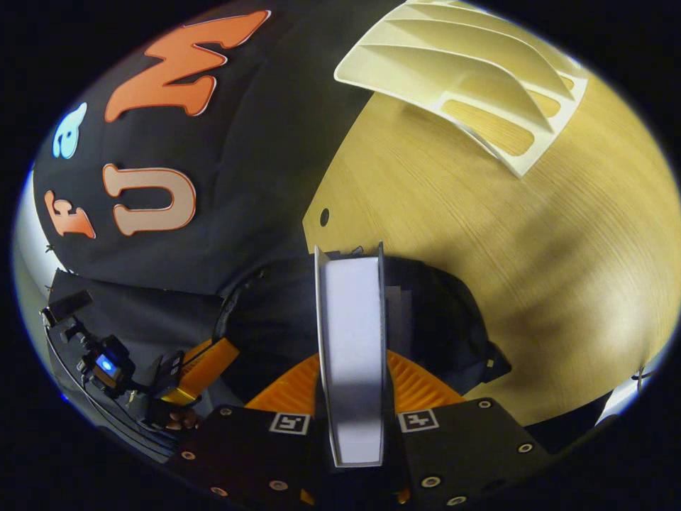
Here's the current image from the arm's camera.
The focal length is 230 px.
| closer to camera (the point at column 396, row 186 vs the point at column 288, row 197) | point at column 396, row 186 |
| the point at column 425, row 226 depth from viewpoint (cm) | 32.8 |
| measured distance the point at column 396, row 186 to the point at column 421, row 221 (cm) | 10.2 |
